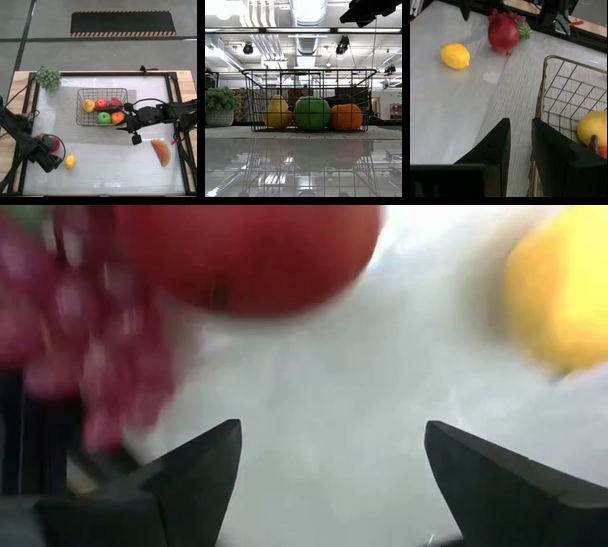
1. Break down the path from the hand to the yellow lemon at 560,290 into its three gripper-frame parts.
The fingertips need to go 4 inches right, 2 inches up and 2 inches forward.
